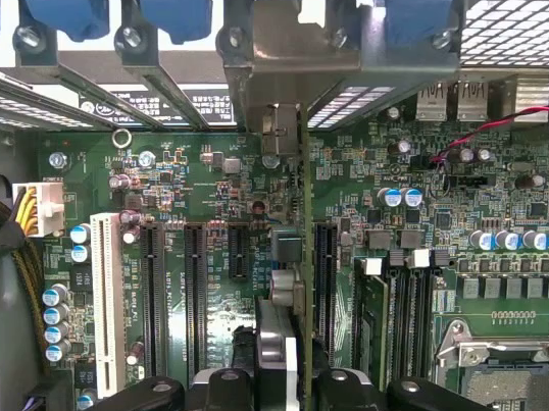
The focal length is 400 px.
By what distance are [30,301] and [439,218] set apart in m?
0.20

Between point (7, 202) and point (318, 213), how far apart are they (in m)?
0.14

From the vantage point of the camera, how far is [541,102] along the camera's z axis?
0.17 metres

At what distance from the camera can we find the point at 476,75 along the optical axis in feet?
0.54

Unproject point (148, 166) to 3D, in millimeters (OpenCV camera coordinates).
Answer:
(-59, -18, 186)

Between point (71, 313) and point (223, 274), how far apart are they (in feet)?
0.25

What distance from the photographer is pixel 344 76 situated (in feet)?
0.29

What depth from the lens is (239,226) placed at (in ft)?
0.60

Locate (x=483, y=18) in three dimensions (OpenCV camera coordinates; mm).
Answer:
(55, -49, 110)

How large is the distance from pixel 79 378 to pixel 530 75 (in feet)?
0.78

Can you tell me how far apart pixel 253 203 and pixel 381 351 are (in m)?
0.09

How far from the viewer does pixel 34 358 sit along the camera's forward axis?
186 mm

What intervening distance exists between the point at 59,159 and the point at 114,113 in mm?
58

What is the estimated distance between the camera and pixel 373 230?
192mm

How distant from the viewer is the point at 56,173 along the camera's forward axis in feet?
0.60

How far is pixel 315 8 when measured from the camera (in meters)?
0.08

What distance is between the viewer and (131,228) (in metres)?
0.18

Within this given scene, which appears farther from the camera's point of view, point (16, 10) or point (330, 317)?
point (330, 317)

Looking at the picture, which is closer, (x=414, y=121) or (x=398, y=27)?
(x=398, y=27)

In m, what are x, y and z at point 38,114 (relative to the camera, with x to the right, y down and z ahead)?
(-0.082, -0.032, 0.135)

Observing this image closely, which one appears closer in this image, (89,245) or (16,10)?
(16,10)
